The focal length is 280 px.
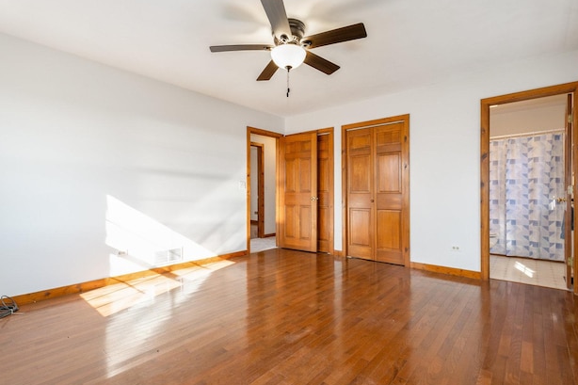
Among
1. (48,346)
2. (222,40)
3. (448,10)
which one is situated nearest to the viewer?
(48,346)

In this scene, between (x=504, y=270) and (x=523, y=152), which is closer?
(x=504, y=270)

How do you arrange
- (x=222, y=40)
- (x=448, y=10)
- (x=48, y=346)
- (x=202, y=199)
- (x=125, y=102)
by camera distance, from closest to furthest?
1. (x=48, y=346)
2. (x=448, y=10)
3. (x=222, y=40)
4. (x=125, y=102)
5. (x=202, y=199)

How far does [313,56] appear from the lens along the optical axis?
8.86 feet

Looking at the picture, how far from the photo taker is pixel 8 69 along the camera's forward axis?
9.20 feet

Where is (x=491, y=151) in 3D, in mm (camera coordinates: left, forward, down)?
(-3770, 5337, -769)

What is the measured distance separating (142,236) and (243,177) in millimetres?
1975

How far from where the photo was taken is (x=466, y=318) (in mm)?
2540

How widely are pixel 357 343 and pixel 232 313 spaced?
1.14 metres

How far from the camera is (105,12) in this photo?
2456 millimetres

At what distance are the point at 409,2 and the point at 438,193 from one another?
2606 mm

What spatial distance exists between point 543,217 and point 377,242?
2.86m

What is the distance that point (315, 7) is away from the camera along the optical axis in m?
2.37

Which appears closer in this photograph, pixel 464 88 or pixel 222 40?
pixel 222 40

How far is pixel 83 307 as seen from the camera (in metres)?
2.79

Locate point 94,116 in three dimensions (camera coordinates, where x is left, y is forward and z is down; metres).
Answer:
(2.30, 3.34, -0.90)

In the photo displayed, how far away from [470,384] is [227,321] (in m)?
1.78

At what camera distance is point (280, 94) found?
4.53 m

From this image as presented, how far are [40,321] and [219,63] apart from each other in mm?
3126

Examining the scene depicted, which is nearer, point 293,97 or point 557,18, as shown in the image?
point 557,18

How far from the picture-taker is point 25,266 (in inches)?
113

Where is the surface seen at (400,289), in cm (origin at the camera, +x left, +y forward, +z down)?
(-129, 331, 112)

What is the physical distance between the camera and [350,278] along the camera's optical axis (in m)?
3.74
